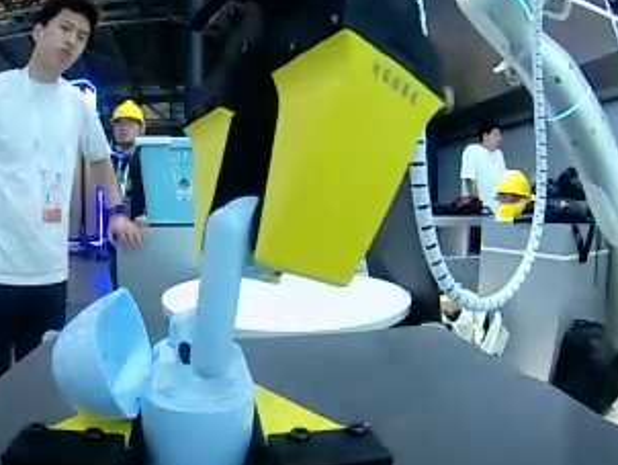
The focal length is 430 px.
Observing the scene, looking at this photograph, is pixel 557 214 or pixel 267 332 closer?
pixel 267 332

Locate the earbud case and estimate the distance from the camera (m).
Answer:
(195, 451), 0.086 m

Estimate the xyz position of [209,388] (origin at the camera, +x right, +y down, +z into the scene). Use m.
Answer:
(-0.021, 0.035, 0.091)

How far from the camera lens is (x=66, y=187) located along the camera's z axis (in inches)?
42.46

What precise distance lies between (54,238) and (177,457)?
117.5cm

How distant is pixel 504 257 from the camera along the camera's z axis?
2.063 meters

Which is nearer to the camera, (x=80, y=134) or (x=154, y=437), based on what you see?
(x=154, y=437)

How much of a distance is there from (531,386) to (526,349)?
1649 mm

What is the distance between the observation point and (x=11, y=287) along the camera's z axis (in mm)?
953

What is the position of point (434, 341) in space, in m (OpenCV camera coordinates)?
(0.210, 0.171, 0.666)

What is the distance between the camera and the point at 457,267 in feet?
7.852

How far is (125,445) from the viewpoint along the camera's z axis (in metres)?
0.077

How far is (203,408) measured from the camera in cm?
8.6

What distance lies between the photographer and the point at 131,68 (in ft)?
18.195

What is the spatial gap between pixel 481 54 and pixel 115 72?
4.979 meters

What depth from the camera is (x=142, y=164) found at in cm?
142.8

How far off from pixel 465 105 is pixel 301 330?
5080 millimetres

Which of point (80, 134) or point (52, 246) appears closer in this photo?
point (52, 246)
